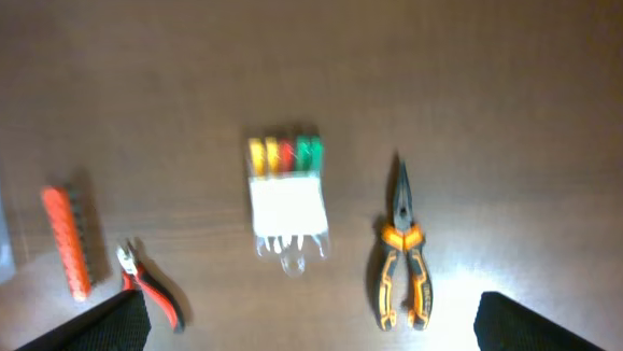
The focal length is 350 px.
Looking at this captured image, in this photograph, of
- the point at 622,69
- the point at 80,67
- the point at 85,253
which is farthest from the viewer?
the point at 85,253

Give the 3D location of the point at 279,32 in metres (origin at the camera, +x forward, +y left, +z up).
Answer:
(0.319, 0.030, 0.130)

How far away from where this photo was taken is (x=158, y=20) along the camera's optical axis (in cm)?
32.6

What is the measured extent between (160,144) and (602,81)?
0.409 meters

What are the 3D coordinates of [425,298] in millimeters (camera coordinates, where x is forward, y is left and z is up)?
(328, -108, -116)

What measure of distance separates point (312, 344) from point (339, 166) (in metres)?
0.194

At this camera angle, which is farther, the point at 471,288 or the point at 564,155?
the point at 471,288

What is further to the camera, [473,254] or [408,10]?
[473,254]

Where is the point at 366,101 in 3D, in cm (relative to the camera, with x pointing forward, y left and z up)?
(32.4, -5.0, 6.8)

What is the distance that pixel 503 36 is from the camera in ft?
1.002

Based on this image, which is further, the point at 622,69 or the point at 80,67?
the point at 80,67

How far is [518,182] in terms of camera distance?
0.325 m

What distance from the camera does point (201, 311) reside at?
0.374 metres

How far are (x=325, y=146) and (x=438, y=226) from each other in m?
0.133

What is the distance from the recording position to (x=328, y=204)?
0.342m

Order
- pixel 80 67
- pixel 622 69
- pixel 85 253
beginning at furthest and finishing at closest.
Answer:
pixel 85 253
pixel 80 67
pixel 622 69

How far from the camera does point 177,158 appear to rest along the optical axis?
13.65 inches

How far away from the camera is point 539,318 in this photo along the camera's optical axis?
2.93 inches

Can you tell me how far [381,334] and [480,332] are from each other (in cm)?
29.7

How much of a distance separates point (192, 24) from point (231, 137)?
110 millimetres

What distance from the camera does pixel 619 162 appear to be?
0.315 meters

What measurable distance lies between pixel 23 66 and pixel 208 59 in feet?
0.629

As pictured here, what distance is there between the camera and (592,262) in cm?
33.2
